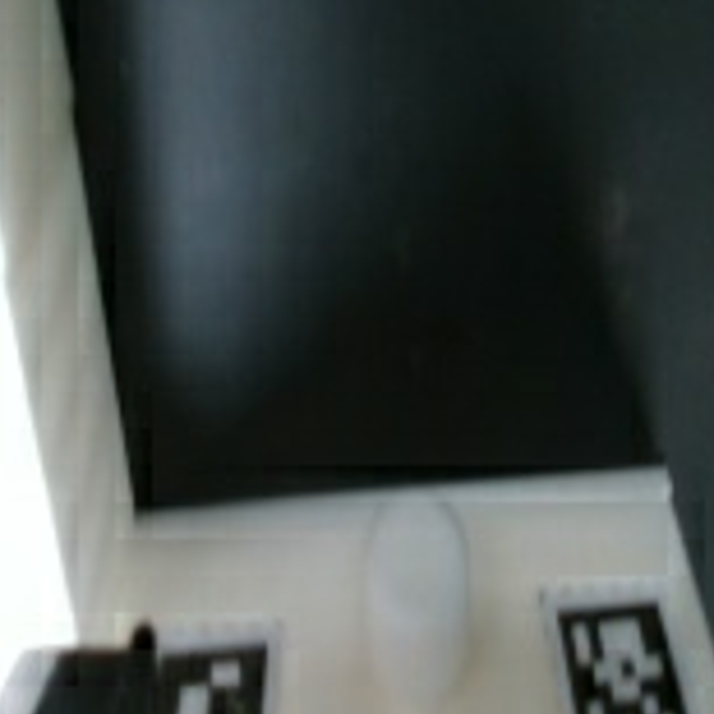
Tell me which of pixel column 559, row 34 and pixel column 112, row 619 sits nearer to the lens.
pixel column 559, row 34
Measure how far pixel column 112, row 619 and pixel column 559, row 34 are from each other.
roughly 4.1 inches
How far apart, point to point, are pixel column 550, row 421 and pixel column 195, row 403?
roughly 2.9 inches
